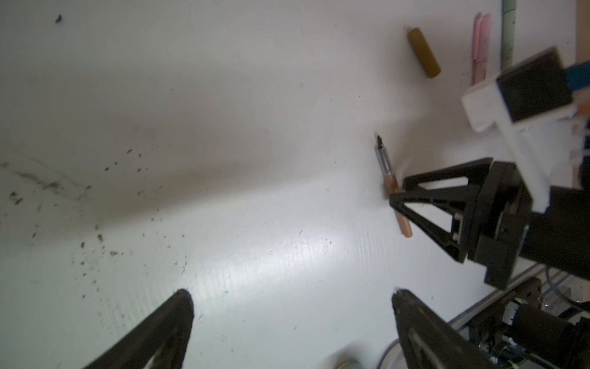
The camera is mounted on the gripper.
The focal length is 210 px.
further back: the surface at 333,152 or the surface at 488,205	the surface at 333,152
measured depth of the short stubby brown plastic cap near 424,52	23.6 centimeters
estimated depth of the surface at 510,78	13.0 centimeters
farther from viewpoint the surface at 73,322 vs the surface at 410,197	the surface at 410,197
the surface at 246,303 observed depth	18.8 centimeters
